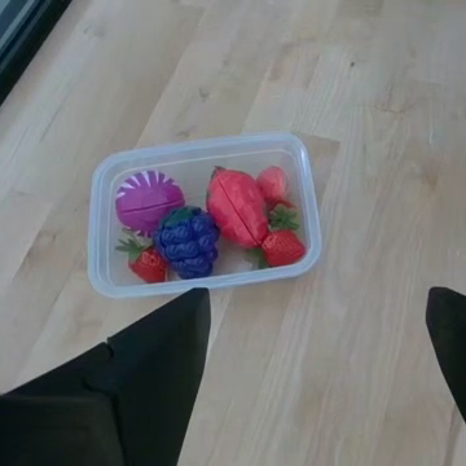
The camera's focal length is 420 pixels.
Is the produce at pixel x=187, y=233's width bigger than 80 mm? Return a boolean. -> False
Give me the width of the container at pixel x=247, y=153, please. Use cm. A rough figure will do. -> About 17 cm across.
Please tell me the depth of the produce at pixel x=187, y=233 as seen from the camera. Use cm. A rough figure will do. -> It's roughly 31 cm from the lens.
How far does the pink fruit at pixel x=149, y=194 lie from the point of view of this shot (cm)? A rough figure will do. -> Around 33 cm.
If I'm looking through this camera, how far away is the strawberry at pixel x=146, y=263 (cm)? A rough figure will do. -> It's roughly 33 cm from the lens.
